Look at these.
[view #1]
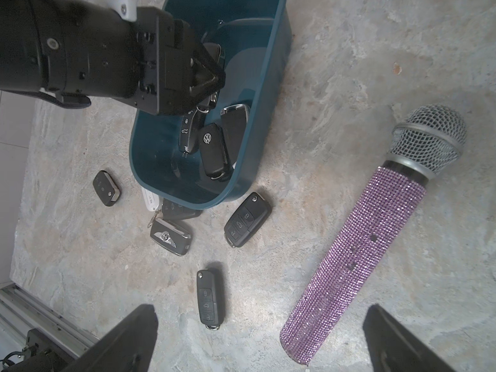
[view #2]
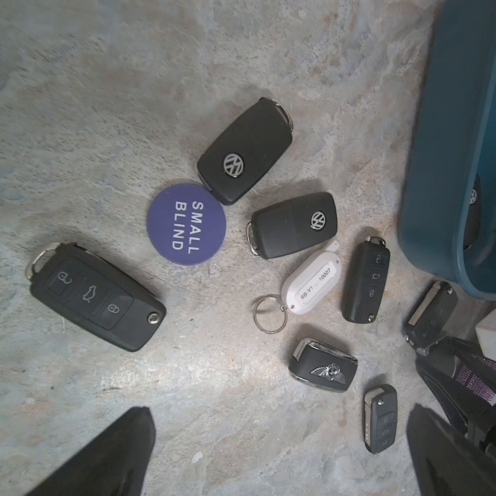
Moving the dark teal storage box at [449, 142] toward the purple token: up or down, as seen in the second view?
down

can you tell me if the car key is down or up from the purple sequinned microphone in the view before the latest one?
down

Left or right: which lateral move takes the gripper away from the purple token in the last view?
right

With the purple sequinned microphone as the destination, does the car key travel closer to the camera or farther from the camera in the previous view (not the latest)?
closer

